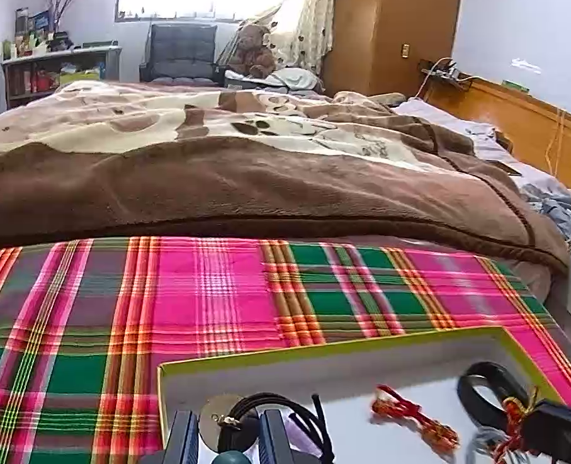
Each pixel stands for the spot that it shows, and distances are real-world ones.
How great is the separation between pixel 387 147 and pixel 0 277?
1.113m

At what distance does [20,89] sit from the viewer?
2007mm

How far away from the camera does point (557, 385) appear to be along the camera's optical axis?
0.930ft

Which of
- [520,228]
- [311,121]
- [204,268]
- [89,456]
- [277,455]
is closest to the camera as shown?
[277,455]

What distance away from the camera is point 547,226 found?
95.4cm

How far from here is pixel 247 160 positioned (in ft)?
2.628

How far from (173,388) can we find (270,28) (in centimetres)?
285.2

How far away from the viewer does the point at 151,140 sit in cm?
78.7

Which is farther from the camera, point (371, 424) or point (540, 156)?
point (540, 156)

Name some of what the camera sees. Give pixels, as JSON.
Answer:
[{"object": "black cord necklace", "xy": [235, 417]}]

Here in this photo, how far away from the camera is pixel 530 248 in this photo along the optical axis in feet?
2.798

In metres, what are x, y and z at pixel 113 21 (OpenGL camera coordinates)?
(-1.134, 1.601, -2.312)

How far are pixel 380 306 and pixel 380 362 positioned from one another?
0.294 ft

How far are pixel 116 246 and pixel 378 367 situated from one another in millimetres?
256

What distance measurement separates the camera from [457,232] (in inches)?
31.11

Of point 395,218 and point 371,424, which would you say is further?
point 395,218

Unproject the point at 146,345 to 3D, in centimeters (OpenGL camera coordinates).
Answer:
(-9.5, -7.6, -24.4)

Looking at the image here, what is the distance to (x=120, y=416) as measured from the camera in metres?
0.189
